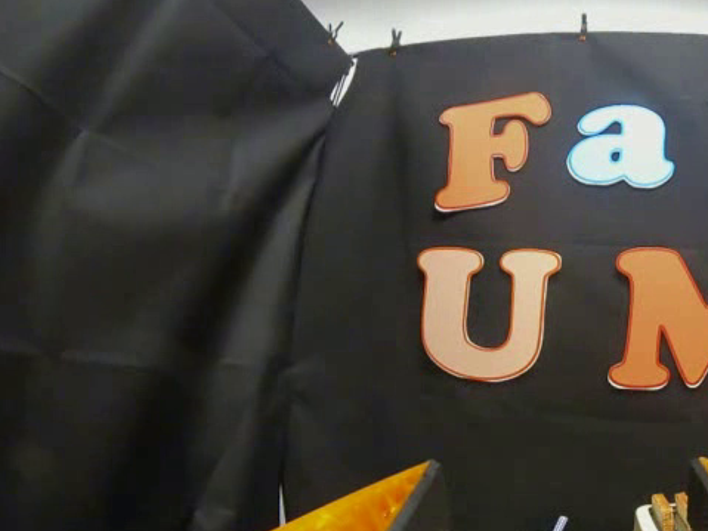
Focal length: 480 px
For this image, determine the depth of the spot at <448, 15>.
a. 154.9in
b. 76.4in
b. 76.4in
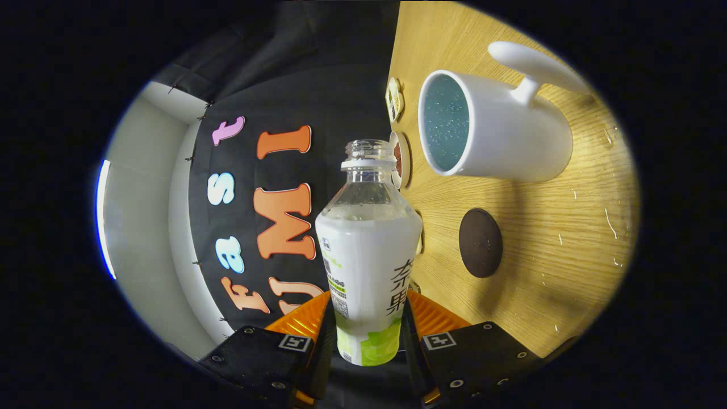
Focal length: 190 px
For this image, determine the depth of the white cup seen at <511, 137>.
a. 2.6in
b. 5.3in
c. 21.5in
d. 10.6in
a. 2.6in
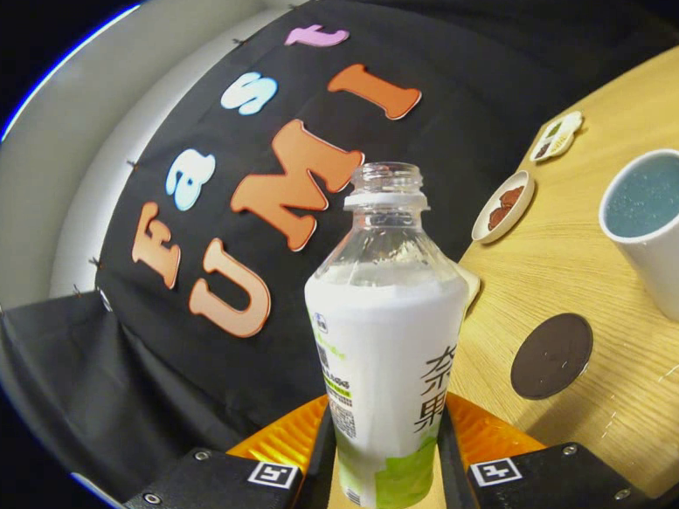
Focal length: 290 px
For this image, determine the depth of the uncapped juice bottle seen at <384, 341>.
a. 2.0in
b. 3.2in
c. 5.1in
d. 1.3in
b. 3.2in
